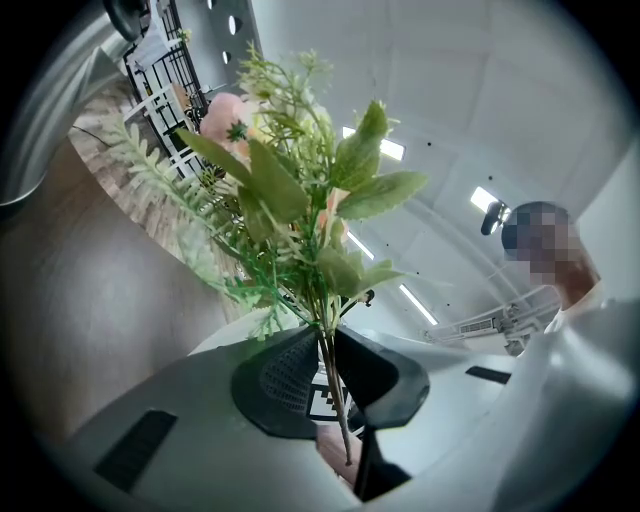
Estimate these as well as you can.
Input: Check if the surface at (x=356, y=224) is closer to camera than the surface at (x=418, y=273). (yes/no)
Output: no
Input: Who's farther from the camera here, the surface at (x=391, y=298) or the surface at (x=413, y=235)?
Output: the surface at (x=391, y=298)
Input: Determine whether the surface at (x=412, y=225) is positioned at a distance of less than 600 centimetres from the camera. (yes/no)
Output: yes
Input: Give me the depth of the surface at (x=430, y=168). Use centimetres. A rough figure will do. Don't use digits.
Output: one hundred ninety centimetres
Input: Estimate the distance from the camera to the surface at (x=341, y=116). Use centimetres. A rough figure will do. Don't use digits.
Output: two hundred forty-three centimetres
Input: How far does the surface at (x=341, y=116) sit from the surface at (x=356, y=224) in centimetres? A rough figure will do. Don't use digits.
Output: two hundred seventy-three centimetres
